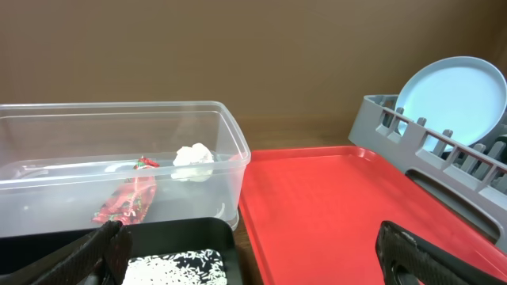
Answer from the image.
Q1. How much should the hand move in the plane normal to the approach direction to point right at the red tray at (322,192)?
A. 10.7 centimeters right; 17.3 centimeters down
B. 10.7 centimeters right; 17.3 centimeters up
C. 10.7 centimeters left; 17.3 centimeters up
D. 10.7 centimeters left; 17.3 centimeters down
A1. A

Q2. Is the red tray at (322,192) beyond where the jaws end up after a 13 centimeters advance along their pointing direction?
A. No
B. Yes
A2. B

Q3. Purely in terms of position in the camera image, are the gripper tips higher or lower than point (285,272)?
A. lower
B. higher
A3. B

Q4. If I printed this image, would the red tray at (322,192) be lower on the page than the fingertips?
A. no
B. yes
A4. A

